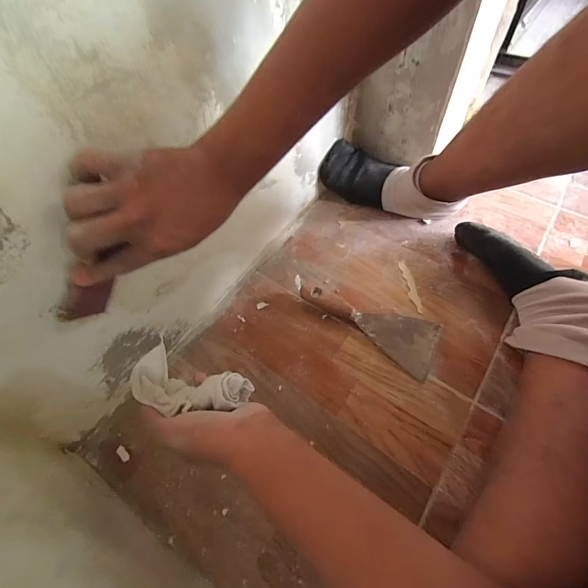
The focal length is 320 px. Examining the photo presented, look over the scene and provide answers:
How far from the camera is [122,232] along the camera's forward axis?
0.234 metres

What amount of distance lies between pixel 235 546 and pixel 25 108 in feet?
1.368

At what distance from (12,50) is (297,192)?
372mm

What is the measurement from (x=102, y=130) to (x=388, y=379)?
1.295ft

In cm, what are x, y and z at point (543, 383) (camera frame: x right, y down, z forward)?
(26.9, 9.7, 34.1)

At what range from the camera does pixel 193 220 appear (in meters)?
0.254

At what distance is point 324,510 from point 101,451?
304 millimetres

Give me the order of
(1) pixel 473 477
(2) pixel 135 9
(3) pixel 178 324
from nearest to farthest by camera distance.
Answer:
(2) pixel 135 9, (1) pixel 473 477, (3) pixel 178 324

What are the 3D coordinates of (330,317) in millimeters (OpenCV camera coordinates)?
(53, 33, 464)

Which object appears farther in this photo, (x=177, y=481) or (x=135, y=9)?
(x=177, y=481)

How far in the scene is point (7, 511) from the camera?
215mm

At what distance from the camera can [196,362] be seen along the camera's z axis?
0.443 metres

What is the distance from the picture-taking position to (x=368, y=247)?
52.5 cm

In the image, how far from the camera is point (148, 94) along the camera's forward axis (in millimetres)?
255

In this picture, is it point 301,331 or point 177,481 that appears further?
point 301,331

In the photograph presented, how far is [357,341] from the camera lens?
442mm

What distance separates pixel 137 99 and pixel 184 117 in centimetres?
4.6

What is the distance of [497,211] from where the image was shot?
1.798ft

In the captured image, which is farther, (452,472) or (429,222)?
(429,222)

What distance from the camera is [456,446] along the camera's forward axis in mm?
371

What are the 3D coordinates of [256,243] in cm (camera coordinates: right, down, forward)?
(-5.7, -7.7, 48.3)

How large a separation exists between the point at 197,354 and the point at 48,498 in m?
0.212

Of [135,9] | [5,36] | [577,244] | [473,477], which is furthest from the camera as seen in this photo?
[577,244]
